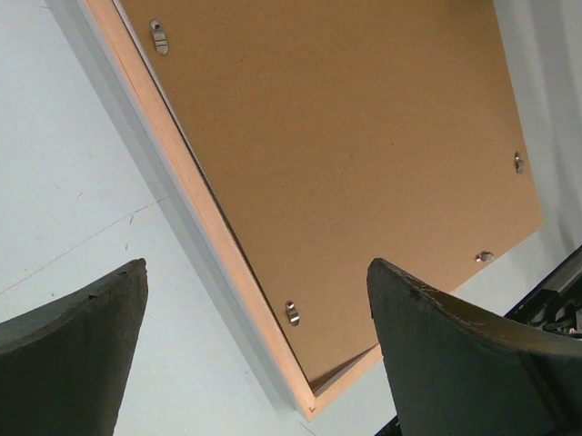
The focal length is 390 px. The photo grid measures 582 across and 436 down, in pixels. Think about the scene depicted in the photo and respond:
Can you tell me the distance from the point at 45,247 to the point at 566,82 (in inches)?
24.10

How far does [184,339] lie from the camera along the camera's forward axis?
0.30m

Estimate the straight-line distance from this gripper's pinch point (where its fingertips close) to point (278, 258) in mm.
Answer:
182

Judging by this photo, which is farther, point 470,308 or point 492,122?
point 492,122

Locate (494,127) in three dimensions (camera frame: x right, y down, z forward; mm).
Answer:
(222, -99, 446)

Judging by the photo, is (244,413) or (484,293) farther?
(484,293)

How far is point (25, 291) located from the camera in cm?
24.0

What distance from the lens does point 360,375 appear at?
36.9 centimetres

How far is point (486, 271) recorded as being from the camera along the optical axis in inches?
18.70

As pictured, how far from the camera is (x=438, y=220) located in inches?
16.24

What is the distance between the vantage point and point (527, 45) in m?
0.48

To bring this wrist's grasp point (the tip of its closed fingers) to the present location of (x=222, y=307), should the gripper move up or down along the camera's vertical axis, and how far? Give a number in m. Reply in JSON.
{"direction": "down", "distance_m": 0.053}

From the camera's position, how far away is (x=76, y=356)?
0.09 meters

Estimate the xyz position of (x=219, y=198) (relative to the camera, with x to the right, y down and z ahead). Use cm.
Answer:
(-5.6, -1.5, 29.8)

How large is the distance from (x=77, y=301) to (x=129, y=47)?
8.64 inches

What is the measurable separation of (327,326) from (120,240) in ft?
0.64

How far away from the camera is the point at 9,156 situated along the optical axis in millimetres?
230

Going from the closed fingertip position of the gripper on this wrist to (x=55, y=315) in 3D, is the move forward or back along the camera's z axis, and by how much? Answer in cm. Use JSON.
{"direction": "back", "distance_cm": 6.2}

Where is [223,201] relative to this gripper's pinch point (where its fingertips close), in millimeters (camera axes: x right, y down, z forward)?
(-39, -32, 152)

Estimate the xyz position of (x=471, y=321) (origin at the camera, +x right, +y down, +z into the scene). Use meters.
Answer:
(0.039, 0.023, 0.088)

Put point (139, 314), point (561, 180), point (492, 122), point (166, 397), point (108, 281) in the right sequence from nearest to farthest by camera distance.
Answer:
point (108, 281) → point (139, 314) → point (166, 397) → point (492, 122) → point (561, 180)

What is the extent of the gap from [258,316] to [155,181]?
0.442 feet

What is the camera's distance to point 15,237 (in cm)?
23.5

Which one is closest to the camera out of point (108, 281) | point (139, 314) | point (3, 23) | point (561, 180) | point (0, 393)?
point (0, 393)

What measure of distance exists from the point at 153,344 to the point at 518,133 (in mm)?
454

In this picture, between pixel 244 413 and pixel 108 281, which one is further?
pixel 244 413

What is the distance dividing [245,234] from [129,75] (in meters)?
0.14
